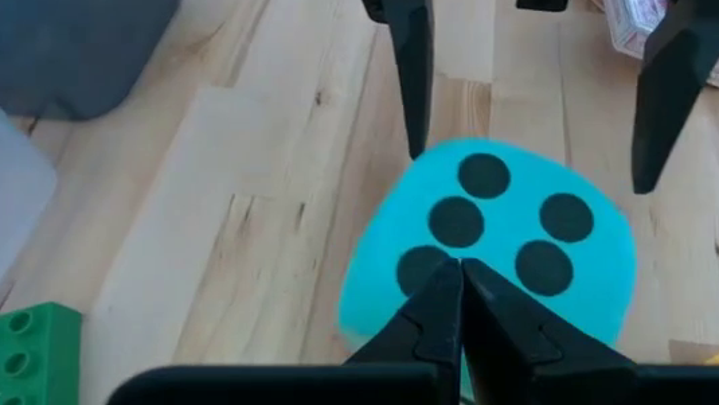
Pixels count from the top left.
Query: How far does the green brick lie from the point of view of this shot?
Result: Around 17.0 cm.
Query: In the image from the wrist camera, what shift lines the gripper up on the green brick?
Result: Left: 16.3 cm, then down: 5.1 cm.
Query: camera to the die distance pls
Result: Around 13.5 cm.
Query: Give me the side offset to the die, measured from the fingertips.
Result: Right: 0.9 cm.
